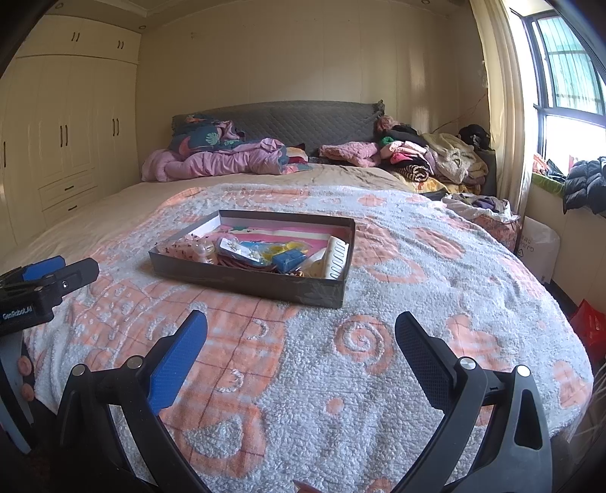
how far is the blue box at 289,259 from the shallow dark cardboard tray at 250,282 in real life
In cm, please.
My estimate is 6.6 centimeters.
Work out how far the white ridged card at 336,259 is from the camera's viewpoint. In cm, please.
Its depth is about 28.1 centimeters.
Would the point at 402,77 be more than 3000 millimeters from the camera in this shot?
Nope
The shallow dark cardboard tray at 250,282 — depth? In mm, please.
Roughly 274 millimeters.
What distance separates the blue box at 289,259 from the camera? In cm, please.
I'd estimate 31.4 centimeters.
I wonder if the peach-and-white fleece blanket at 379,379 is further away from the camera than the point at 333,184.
Nope
